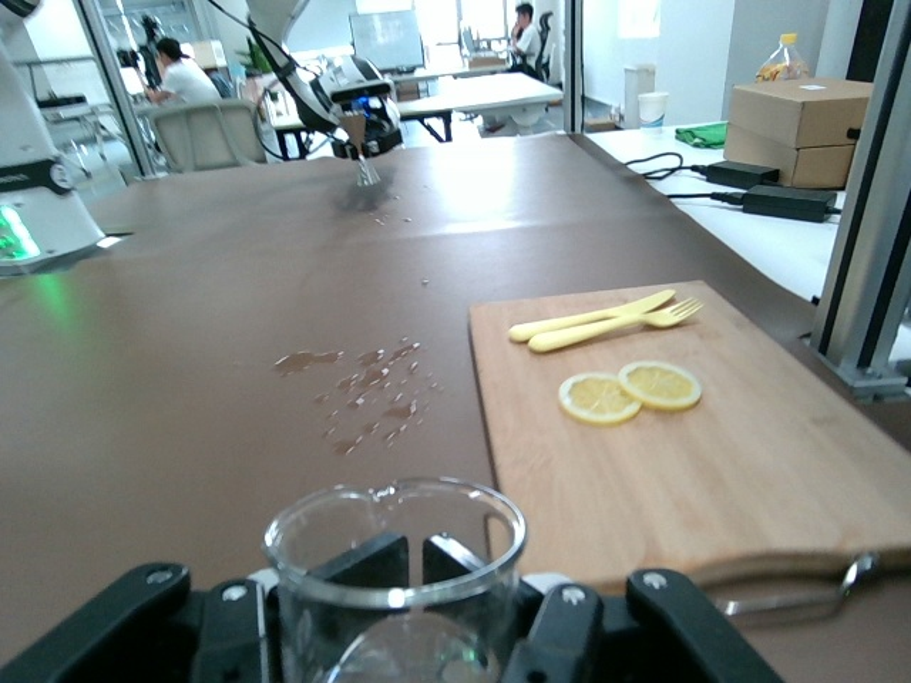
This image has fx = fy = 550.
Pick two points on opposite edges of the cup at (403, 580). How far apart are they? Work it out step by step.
Physical span ~ 4.9 cm
Endpoints: (279, 580), (517, 580)
Span in pixels = 517 - 279 = 238 px
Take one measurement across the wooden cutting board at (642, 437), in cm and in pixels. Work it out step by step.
Physical span ~ 23.9 cm
Endpoints: (492, 452), (864, 417)
Span in pixels = sqrt((864 - 492)**2 + (452 - 417)**2) = 374 px
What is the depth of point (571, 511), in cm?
30.5
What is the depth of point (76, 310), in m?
0.688
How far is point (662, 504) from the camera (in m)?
0.304
